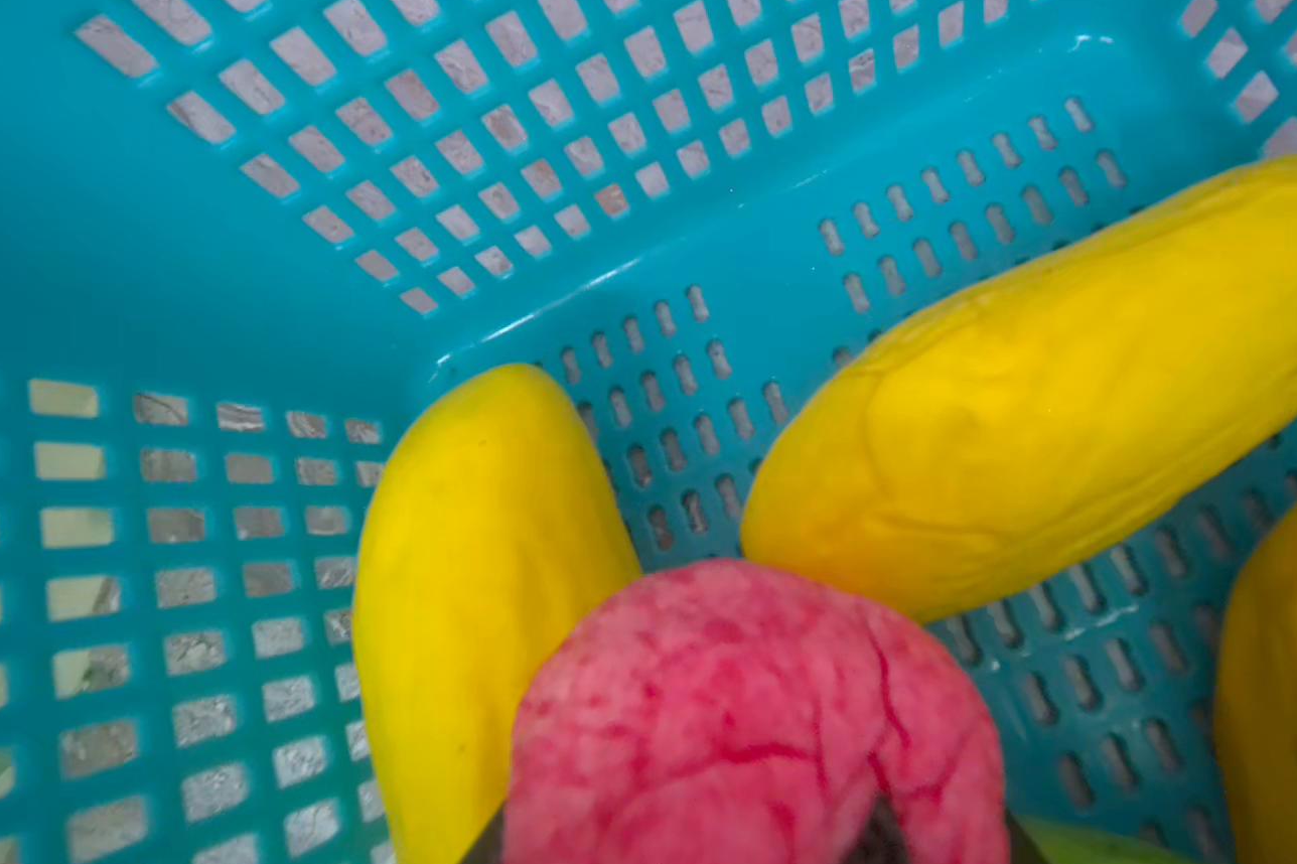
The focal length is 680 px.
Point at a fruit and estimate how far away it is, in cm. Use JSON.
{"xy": [1041, 413], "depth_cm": 10.1}
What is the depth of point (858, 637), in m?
0.07
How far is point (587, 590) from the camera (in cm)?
12.2
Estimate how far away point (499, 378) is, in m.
0.14
